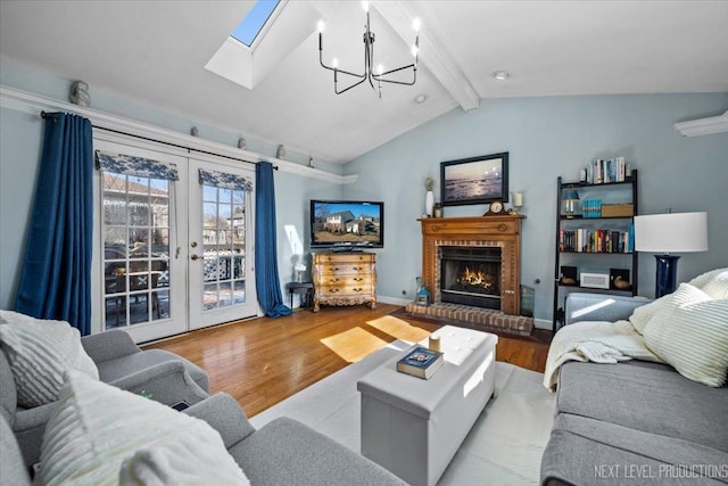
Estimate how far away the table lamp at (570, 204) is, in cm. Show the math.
Opposite edges: (571, 189), (571, 216)
Physical size ≈ 31.5 cm
Size in pixels = 216 - 189 = 27 px
Focal length ≈ 300 px
Distance from the camera = focal length * physical size / size in pixels = 300 * 31.5 / 27 = 350.0 cm
